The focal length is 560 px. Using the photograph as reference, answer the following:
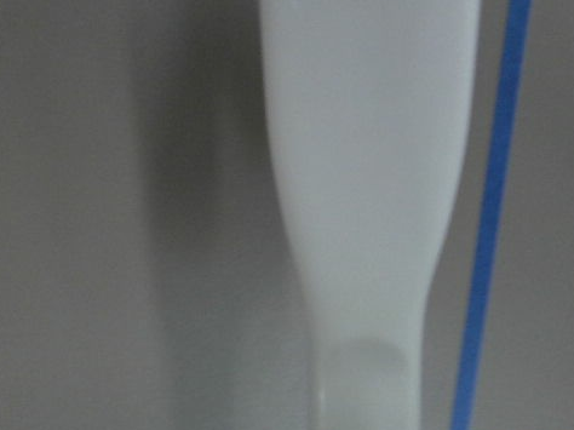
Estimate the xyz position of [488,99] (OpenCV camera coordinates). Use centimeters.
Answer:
(8.9, -5.1, 24.5)

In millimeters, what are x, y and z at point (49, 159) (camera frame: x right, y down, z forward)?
(-96, -22, 228)

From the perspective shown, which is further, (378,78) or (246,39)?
(246,39)

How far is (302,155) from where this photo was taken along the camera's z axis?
114 millimetres

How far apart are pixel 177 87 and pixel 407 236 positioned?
0.143 meters

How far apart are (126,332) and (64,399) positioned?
0.138 ft

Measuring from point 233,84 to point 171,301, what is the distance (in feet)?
0.322

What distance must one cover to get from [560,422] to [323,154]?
0.258 meters

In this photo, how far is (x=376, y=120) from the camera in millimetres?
109

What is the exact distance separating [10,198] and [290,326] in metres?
0.131

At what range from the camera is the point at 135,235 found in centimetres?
24.0

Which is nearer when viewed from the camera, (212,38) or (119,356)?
(212,38)

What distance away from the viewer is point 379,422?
121mm

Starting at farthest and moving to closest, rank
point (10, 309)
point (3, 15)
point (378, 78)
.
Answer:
point (10, 309) → point (3, 15) → point (378, 78)

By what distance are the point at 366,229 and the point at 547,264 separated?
0.191 metres

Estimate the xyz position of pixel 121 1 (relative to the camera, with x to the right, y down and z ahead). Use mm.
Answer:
(-64, -82, 217)

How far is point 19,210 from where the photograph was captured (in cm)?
23.2

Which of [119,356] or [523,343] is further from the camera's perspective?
[523,343]

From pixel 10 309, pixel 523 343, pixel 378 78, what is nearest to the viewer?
pixel 378 78

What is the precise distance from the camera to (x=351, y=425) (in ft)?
0.398

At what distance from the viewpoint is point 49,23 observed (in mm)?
215

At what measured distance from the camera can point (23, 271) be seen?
0.781 ft

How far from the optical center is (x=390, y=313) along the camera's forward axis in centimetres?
12.0
